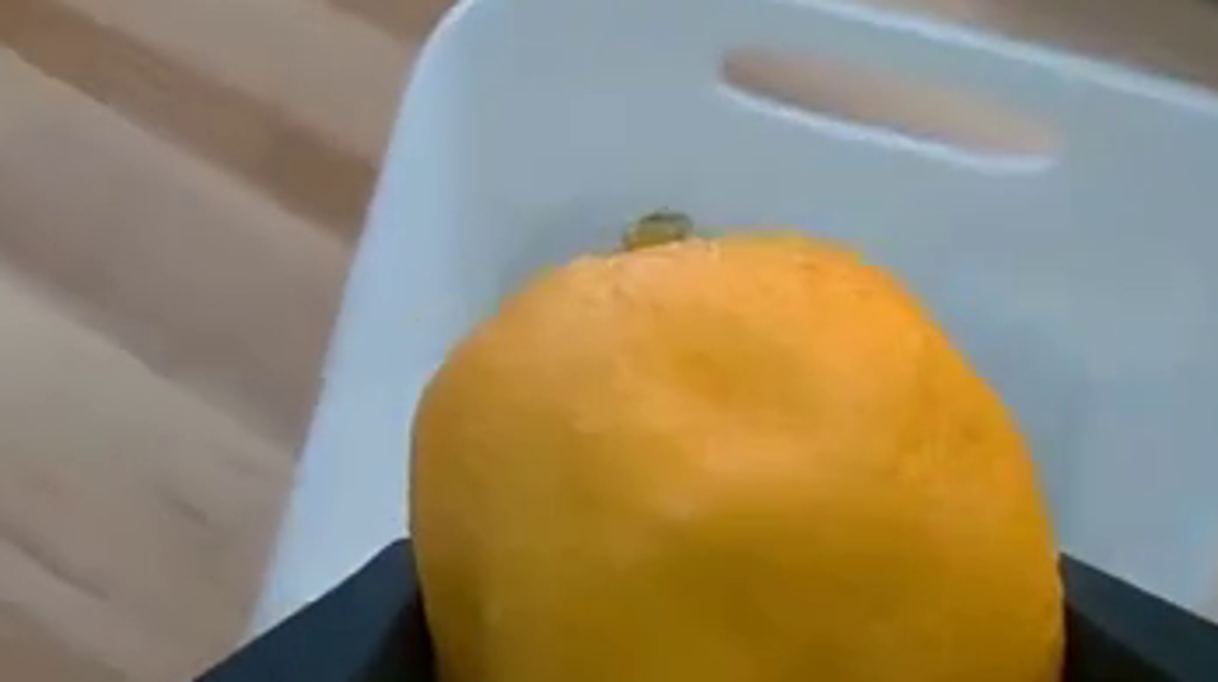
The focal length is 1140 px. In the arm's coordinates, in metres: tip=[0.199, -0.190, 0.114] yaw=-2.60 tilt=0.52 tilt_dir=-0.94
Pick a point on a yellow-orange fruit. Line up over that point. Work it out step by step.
Yellow-orange fruit: pixel (740, 620)
Where the gripper would land: (743, 589)
Offset right in the picture ~ -0.002 m
Offset up in the picture ~ -0.001 m
Picture right, in the arm's axes = (cos(yaw), sin(yaw)) = (cos(-2.60), sin(-2.60)) = (-0.857, -0.516)
Picture up, in the arm's axes = (-sin(yaw), cos(yaw)) = (0.516, -0.857)
Move = offset right * picture right + offset up * picture up = -0.002 * (-0.857, -0.516) + (-0.001) * (0.516, -0.857) = (0.001, 0.002) m
Target = tip + move = (0.199, -0.190) + (0.001, 0.002) = (0.200, -0.188) m
Length of the move = sqrt(0.001**2 + 0.002**2) = 0.002 m
Already lined up (within 0.02 m)? 0.002 < 0.02, so yes
